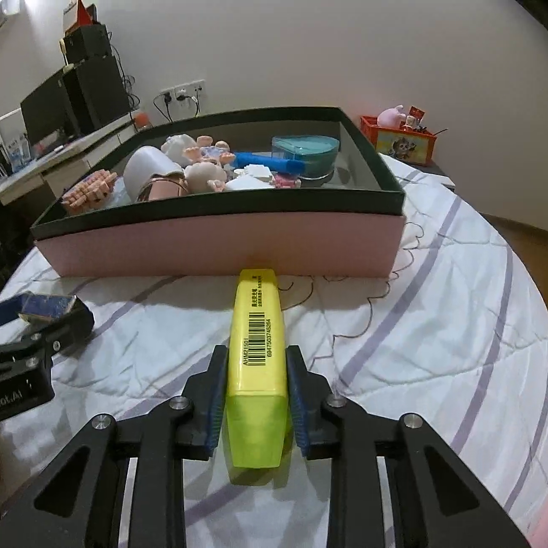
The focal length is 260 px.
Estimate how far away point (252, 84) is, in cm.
93.2
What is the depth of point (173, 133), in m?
0.301
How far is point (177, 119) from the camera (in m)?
1.086
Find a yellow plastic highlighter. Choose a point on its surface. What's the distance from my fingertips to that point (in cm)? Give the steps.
Where the fingertips would meet: pixel (256, 360), depth ≈ 12.9 cm
Yellow plastic highlighter: pixel (256, 406), depth ≈ 9.0 cm
Forward = object depth - fingertip depth = 9.0 - 12.9 = -3.9 cm
Right of the fingertips ≈ 0.0 cm
Down from the fingertips ≈ 0.7 cm
Straight-line distance = √(forward² + right² + down²) = √((-3.9)² + 0.0² + 0.7²) = 4.0 cm
